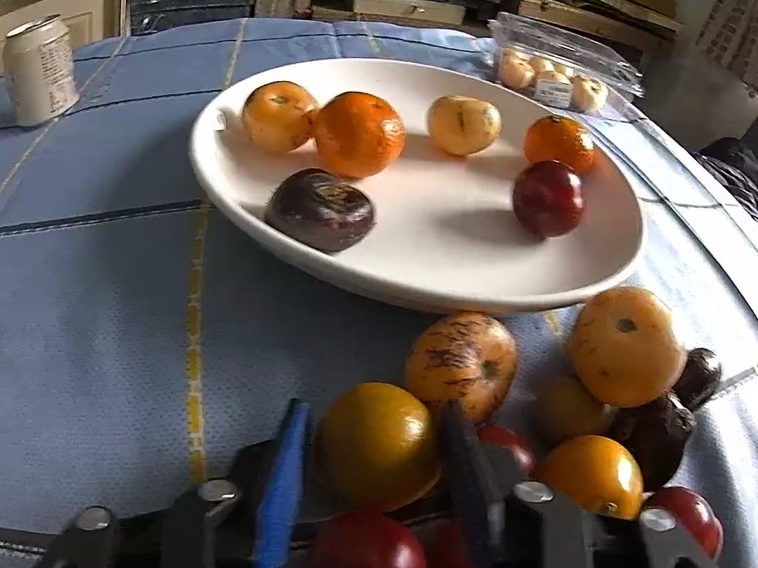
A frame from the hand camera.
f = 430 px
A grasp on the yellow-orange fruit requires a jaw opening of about 3.3 cm.
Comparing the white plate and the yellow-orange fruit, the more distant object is the white plate.
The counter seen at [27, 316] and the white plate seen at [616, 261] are 27.6 cm apart.
